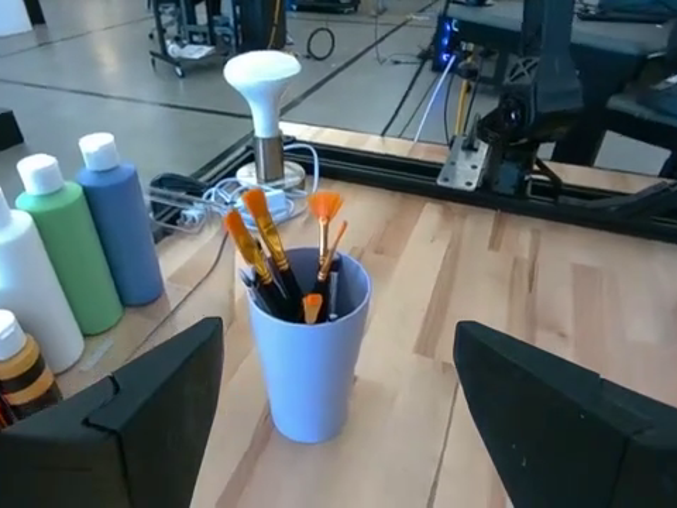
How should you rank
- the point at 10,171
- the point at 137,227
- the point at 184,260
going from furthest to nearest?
1. the point at 10,171
2. the point at 184,260
3. the point at 137,227

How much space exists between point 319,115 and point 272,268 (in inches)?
121.32

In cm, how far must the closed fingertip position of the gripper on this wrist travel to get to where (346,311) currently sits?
19.9

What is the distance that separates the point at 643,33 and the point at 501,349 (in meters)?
0.941

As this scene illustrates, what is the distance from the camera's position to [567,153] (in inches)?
35.06

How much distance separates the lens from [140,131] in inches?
117.54

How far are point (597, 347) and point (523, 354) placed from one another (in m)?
0.391

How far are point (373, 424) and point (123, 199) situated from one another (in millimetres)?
273

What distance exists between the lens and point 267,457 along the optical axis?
1.052 ft

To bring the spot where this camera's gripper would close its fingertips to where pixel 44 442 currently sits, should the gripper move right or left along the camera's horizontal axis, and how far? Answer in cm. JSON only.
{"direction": "left", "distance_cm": 3.0}

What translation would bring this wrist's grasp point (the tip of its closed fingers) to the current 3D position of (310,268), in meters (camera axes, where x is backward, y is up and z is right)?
(-0.204, 0.010, -0.020)

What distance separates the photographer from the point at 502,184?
0.594 meters

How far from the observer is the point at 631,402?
0.069 m

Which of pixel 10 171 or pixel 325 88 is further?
pixel 325 88

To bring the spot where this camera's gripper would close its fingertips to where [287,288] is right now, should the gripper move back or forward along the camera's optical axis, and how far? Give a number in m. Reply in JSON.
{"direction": "forward", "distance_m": 0.192}

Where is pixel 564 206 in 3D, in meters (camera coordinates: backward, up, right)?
(-0.581, 0.057, 0.274)

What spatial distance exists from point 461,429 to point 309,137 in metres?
0.559

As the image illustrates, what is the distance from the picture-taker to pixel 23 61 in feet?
13.867

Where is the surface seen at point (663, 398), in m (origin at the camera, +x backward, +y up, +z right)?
(-0.380, -0.115, 0.256)

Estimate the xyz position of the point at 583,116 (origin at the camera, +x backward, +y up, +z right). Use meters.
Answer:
(-0.845, 0.243, 0.431)

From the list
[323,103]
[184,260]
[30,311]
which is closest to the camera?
[30,311]

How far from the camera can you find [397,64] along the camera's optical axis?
4158mm

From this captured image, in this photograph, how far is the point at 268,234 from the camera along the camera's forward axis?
11.44 inches

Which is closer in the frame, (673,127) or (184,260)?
(184,260)

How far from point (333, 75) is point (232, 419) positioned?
3.896 m

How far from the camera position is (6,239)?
29.1cm

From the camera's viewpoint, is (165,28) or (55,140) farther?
(165,28)
